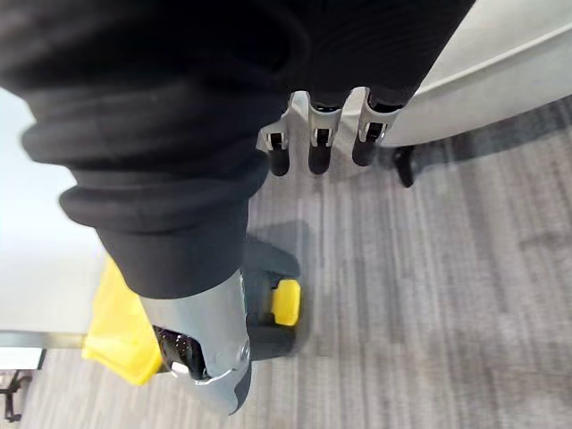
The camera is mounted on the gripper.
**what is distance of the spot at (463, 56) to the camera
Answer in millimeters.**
About 272 millimeters from the camera.

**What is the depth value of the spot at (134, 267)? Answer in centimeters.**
Roughly 6.8 centimeters from the viewpoint.

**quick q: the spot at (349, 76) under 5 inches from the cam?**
Yes.

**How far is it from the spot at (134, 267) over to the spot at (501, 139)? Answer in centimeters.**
Looks like 71.9 centimeters.

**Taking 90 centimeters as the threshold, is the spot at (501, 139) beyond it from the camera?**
No.

